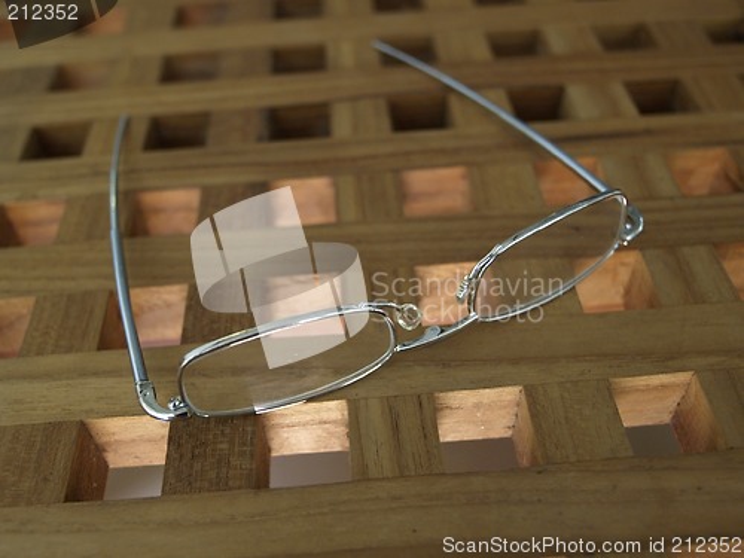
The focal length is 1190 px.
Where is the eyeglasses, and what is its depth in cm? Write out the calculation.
Pixel: (378, 322)
Edge pixels: (137, 389), (637, 210)
Apparent size = √((637 − 137)² + (389 − 210)²) = 531 px
Actual size ≈ 13.1 cm
Depth = focal length × actual size / apparent size = 1190 × 13.1 / 531 = 29.4 cm
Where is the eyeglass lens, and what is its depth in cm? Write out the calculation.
Pixel: (287, 362)
Edge pixels: (185, 393), (392, 331)
Apparent size = √((392 − 185)² + (393 − 331)²) = 216 px
Actual size ≈ 5.3 cm
Depth = focal length × actual size / apparent size = 1190 × 5.3 / 216 = 29.2 cm
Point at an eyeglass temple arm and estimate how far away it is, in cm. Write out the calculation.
Pixel: (124, 292)
Edge pixels: (121, 116), (151, 414)
Apparent size = √((151 − 121)² + (414 − 116)²) = 300 px
Actual size ≈ 7.1 cm
Depth = focal length × actual size / apparent size = 1190 × 7.1 / 300 = 28.2 cm
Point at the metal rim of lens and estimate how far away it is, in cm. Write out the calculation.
Pixel: (270, 331)
Edge pixels: (179, 384), (395, 334)
Apparent size = √((395 − 179)² + (384 − 334)²) = 222 px
Actual size ≈ 5.2 cm
Depth = focal length × actual size / apparent size = 1190 × 5.2 / 222 = 27.9 cm
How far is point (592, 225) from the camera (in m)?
0.318
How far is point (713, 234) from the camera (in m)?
0.311
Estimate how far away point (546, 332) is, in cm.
29.2
